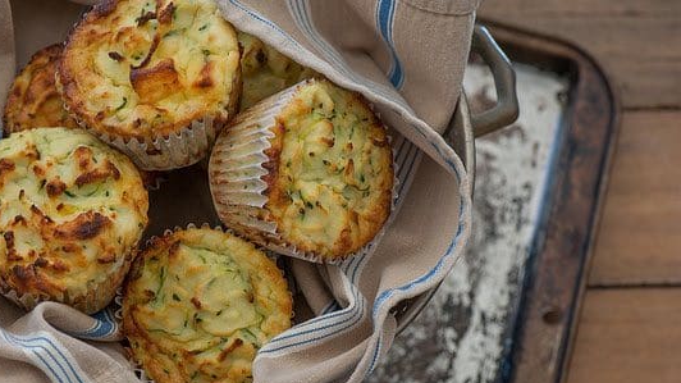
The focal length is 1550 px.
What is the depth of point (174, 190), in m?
0.652
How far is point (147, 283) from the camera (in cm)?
61.1
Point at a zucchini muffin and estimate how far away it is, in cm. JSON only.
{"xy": [51, 218], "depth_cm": 58.9}
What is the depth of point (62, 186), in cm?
59.1
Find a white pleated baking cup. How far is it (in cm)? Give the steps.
Position in the image: (250, 174)
Opposite edges: (238, 114), (275, 251)
Size in the image = √((275 − 238)² + (251 − 114)²) = 142 px
Real size ≈ 5.6 cm
Distance = focal length × real size / size in the image = 1550 × 5.6 / 142 = 61.1 cm
